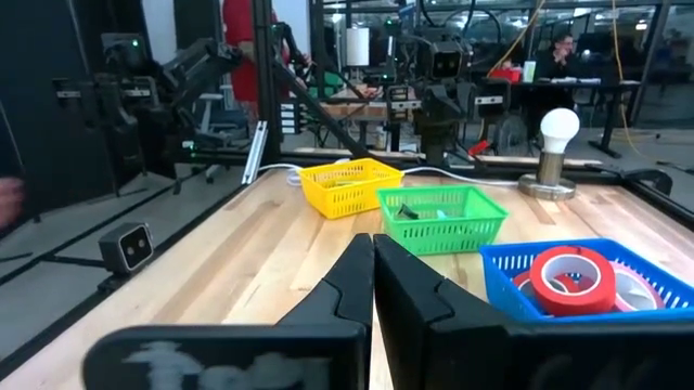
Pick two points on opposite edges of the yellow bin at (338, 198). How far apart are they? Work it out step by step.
Actual span ≈ 16.4 cm
Opposite edges: (306, 196), (402, 178)
Apparent span = sqrt((402 - 306)^2 + (196 - 178)^2) = 98 px
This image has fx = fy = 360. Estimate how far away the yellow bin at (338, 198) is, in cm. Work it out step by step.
Distance = focal length * actual span / apparent span = 360 * 16.4 / 98 = 60.2 cm
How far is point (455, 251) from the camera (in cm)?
45.9
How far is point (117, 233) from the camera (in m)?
0.405
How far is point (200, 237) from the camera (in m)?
0.506
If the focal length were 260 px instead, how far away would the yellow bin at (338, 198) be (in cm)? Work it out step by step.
Distance = focal length * actual span / apparent span = 260 * 16.4 / 98 = 43.5 cm
